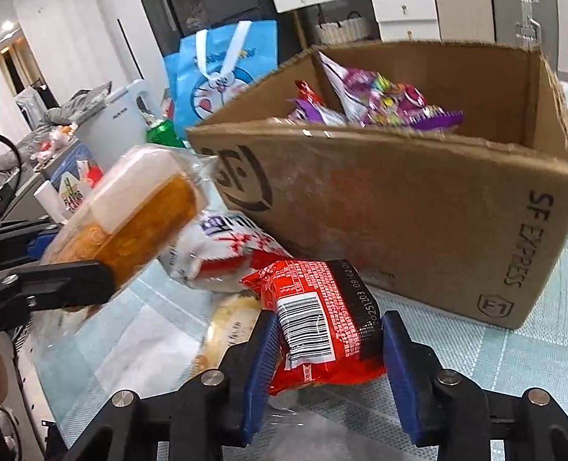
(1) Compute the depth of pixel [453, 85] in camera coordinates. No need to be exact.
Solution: 21 centimetres
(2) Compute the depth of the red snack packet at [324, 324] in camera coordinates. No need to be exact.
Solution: 12 centimetres
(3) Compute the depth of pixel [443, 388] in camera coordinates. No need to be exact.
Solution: 7 centimetres
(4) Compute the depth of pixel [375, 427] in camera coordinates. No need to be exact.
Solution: 13 centimetres
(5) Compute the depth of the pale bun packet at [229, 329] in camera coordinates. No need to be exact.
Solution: 16 centimetres
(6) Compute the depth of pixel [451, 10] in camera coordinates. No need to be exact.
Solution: 125 centimetres
